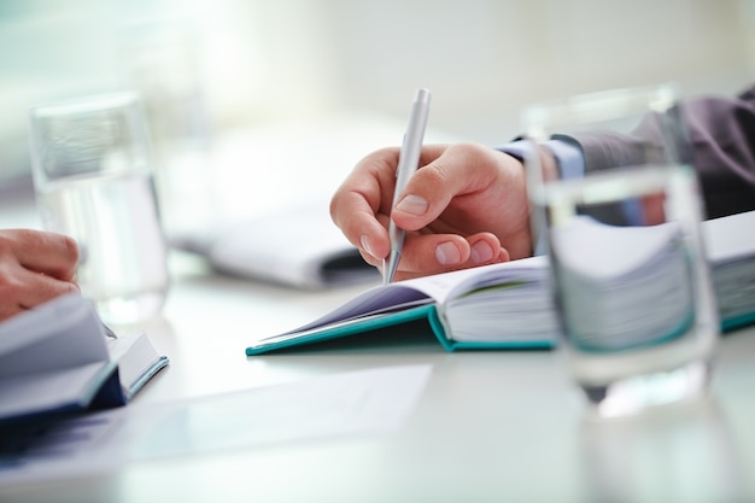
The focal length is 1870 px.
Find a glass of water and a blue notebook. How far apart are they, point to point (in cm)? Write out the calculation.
Glass of water: at (625, 245), depth ≈ 86.3 cm
Blue notebook: at (446, 310), depth ≈ 107.3 cm
Difference in the image plane ≈ 8.3 cm
Depth difference = 107.3 − 86.3 = 21.0 cm
Distance = √(difference in the image plane² + depth difference²) = √(8.3² + 21.0²) = 22.6 cm
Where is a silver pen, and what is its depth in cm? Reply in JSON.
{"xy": [407, 174], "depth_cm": 123.0}
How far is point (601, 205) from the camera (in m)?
0.856
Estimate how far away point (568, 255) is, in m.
0.869
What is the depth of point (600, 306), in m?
0.864
